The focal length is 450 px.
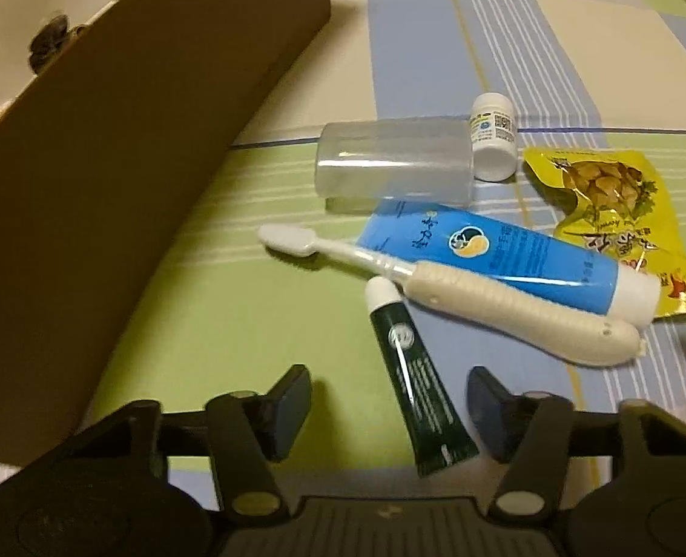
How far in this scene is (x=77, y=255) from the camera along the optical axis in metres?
0.152

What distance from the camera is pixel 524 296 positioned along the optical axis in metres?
0.168

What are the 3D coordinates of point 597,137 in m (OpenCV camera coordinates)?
(0.155, -0.086, 0.234)

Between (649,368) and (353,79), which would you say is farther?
(353,79)

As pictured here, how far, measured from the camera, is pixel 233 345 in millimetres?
191

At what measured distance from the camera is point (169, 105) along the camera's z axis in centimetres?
17.5

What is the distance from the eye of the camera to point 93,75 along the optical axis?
0.416 ft

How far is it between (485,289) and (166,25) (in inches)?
6.57

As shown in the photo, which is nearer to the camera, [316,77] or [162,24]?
[162,24]

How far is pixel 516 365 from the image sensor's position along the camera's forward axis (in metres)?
0.178

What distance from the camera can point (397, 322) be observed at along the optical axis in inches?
6.99

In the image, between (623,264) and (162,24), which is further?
(623,264)

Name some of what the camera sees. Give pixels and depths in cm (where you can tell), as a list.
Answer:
- clear plastic case [393,166]
- brown box [109,169]: 15.5 cm
- dark green tube [421,381]: 16.8 cm
- small white bottle [493,136]: 20.7 cm
- yellow snack packet [611,212]: 19.0 cm
- white toothbrush [490,296]: 16.9 cm

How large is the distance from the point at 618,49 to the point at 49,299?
400 mm

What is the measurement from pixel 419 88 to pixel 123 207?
0.183m

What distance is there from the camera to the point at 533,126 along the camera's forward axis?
23.9cm

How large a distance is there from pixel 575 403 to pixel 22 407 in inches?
8.86

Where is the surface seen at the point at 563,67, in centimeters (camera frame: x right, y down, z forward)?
(15.2, -14.9, 26.3)
